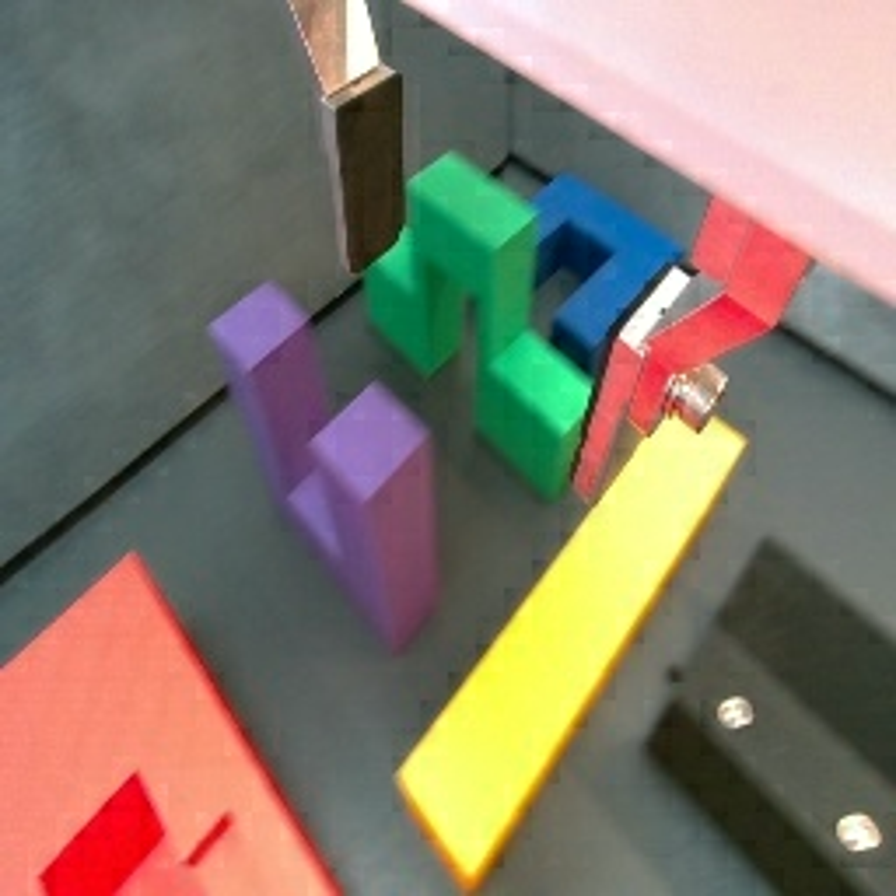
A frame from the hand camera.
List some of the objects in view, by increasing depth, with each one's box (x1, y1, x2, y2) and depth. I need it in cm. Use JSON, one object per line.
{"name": "purple U-shaped block", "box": [210, 284, 438, 651], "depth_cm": 18.6}
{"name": "red plastic block", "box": [0, 553, 340, 896], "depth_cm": 18.8}
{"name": "yellow block", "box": [396, 420, 746, 889], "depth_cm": 20.6}
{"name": "black plastic part", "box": [651, 542, 896, 896], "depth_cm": 23.4}
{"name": "green block", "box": [410, 154, 536, 360], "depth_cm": 25.0}
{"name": "green block", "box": [476, 329, 592, 500], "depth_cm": 27.5}
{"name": "green block", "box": [364, 231, 462, 374], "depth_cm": 32.0}
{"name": "blue block", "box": [532, 175, 686, 374], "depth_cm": 36.6}

